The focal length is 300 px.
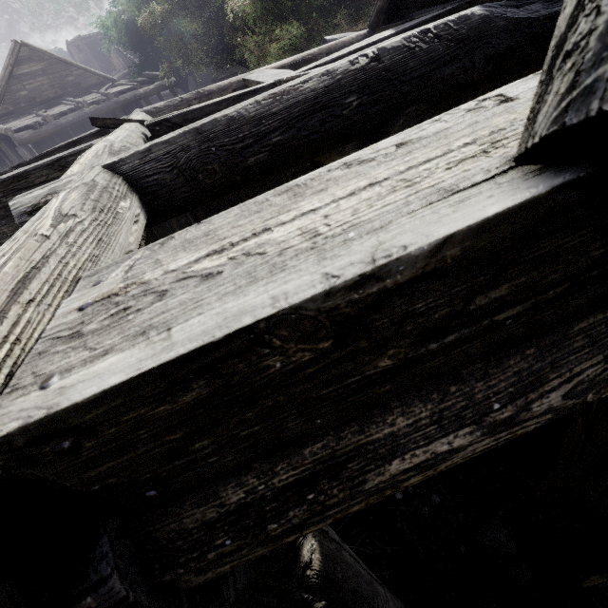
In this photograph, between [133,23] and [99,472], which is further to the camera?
[133,23]

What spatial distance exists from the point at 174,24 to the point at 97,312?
40.3m

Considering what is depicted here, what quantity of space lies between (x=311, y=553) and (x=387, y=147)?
5.17 ft

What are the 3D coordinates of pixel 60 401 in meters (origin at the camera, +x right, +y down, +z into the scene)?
(-0.33, 0.13, 0.42)

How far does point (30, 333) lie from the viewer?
2.41ft

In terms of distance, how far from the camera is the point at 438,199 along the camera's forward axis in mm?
498

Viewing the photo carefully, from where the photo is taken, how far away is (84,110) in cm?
1872

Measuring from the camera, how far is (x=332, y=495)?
696mm

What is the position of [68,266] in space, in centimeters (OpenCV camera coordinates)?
(-75, -12, 97)

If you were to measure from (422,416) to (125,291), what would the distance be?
703 millimetres

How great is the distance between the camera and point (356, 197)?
0.60m

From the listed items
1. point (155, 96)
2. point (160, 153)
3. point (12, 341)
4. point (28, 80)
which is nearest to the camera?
point (12, 341)

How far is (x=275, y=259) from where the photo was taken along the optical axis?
0.53 metres

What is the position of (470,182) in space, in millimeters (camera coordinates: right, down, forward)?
(275, -200, 501)

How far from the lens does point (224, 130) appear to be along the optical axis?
5.67 ft

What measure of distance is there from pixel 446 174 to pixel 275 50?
12.7 metres

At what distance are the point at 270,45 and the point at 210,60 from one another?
14617 mm

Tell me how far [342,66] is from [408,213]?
175cm

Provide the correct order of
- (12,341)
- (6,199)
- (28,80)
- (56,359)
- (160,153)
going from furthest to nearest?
(28,80) → (6,199) → (160,153) → (12,341) → (56,359)

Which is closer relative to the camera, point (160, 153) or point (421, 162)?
point (421, 162)

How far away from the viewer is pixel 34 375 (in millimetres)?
491

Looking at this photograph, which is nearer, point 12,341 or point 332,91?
point 12,341

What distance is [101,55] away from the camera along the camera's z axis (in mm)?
52281
